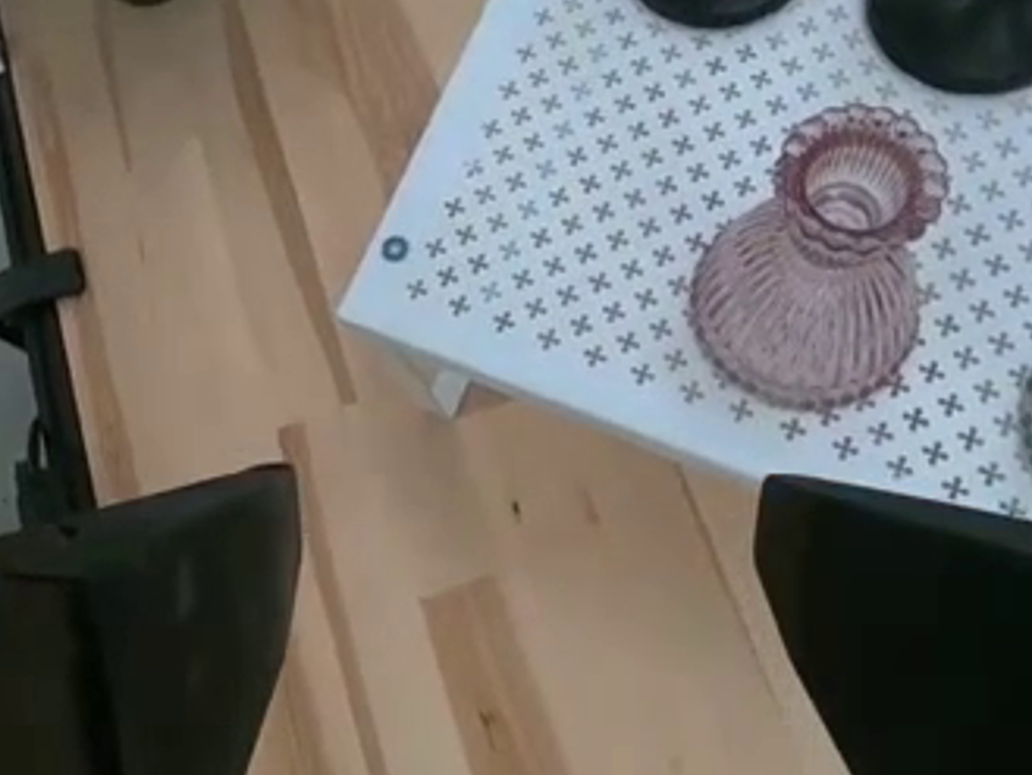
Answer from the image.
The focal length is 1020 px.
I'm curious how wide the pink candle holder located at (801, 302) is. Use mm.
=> 56
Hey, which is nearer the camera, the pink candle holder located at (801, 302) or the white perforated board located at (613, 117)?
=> pink candle holder
